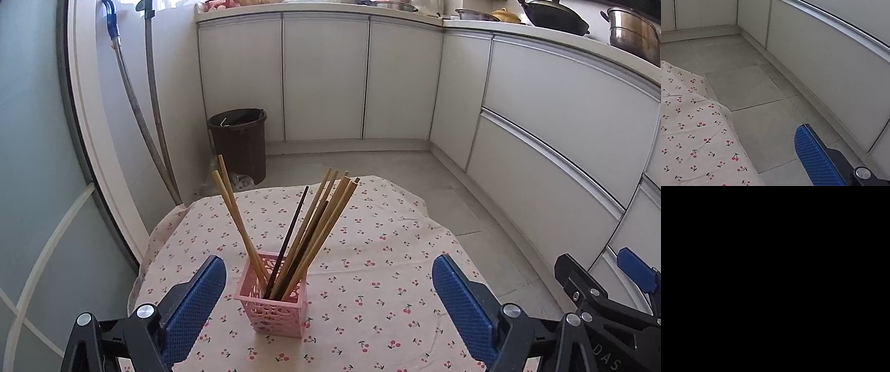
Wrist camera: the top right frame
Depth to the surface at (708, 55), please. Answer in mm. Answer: Maybe 1170 mm.
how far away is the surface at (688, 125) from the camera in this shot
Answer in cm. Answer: It's about 42.0 cm away.
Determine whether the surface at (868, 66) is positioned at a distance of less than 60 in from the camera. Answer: Yes.
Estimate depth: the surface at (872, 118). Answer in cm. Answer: About 64.7 cm from the camera.
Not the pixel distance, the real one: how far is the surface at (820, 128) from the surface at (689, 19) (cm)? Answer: Best guess: 96.1 cm.
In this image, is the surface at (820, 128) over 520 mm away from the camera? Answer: Yes.
